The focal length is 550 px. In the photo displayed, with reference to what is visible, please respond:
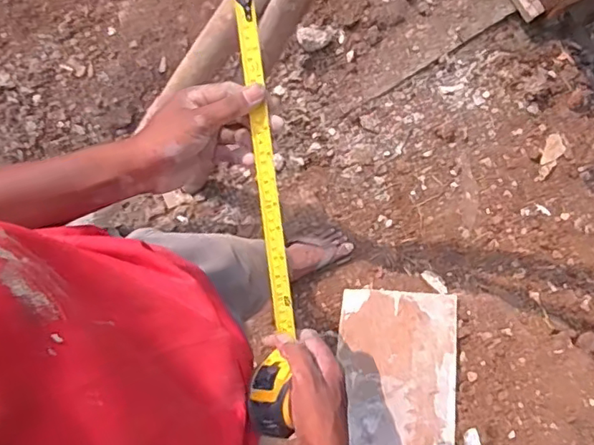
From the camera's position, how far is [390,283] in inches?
56.94

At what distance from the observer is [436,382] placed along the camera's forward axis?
127.0 centimetres

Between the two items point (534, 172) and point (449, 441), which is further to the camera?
point (534, 172)

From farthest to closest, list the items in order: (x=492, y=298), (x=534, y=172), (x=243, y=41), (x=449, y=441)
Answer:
(x=534, y=172)
(x=492, y=298)
(x=449, y=441)
(x=243, y=41)

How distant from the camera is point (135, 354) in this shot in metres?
0.38

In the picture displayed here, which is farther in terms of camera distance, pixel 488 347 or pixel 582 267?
pixel 582 267

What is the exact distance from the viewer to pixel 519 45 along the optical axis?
1610 mm

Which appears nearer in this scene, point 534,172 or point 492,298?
point 492,298

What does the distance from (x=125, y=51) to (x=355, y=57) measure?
64.5 cm

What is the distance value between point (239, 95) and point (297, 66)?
1.14 m

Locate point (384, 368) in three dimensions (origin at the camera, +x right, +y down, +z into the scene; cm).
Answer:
(21.4, 35.7, 131.9)

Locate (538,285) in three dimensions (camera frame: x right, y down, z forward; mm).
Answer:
(674, 178, 1464)

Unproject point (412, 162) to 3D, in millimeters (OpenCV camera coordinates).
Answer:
(343, -180, 1590)

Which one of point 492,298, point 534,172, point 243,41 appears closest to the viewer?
point 243,41

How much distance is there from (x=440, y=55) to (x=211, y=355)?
1.41m

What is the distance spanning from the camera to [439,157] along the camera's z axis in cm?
158.8

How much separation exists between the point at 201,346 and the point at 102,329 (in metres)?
0.11

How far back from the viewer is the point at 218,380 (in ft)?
1.50

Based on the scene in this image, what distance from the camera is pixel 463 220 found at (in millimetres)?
1529

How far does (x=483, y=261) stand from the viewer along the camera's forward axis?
1488mm

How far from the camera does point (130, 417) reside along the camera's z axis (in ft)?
1.08

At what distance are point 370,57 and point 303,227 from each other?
569 mm

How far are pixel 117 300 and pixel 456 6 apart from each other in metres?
1.55
